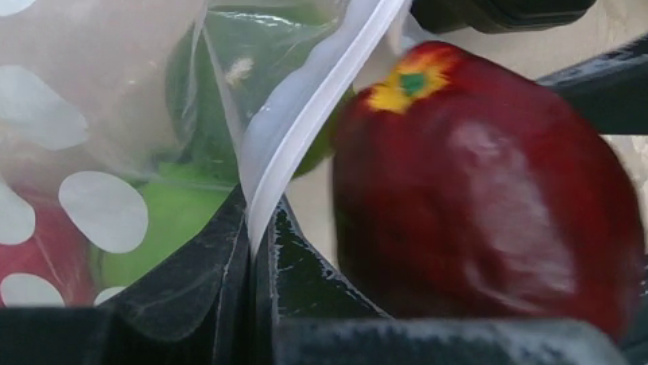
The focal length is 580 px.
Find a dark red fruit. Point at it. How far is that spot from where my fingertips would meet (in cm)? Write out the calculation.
Where the fingertips would meet: at (261, 195), depth ≈ 14.8 cm
Dark red fruit: at (491, 228), depth ≈ 12.0 cm
Forward = object depth - fingertip depth = 12.0 - 14.8 = -2.8 cm
Right of the fingertips ≈ 4.9 cm
Down from the fingertips ≈ 0.2 cm
Total distance = √(forward² + right² + down²) = √((-2.8)² + 4.9² + 0.2²) = 5.6 cm
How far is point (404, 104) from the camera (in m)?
0.135
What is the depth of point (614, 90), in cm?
15.2
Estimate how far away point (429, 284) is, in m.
0.126
